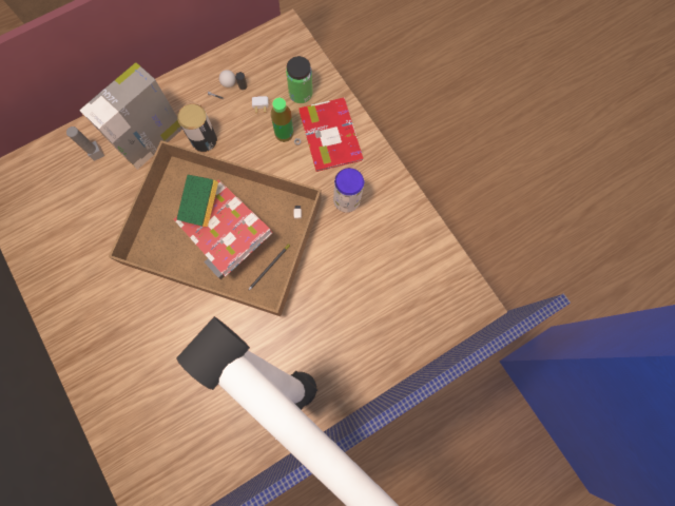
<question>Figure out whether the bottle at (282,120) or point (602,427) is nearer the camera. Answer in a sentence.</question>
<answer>Between point (602,427) and the bottle at (282,120), the one more in the foreground is the bottle at (282,120).</answer>
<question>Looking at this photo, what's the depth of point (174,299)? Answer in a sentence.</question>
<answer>The distance between the camera and point (174,299) comes out to 41.8 inches.</answer>
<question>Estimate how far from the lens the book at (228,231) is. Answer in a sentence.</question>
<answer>The book at (228,231) is at a depth of 40.8 inches.</answer>
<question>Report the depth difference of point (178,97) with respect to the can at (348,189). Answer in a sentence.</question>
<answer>The range offset of point (178,97) beyond the can at (348,189) is 7.0 inches.</answer>
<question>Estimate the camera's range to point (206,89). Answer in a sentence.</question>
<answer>The estimated depth of point (206,89) from the camera is 47.1 inches.</answer>
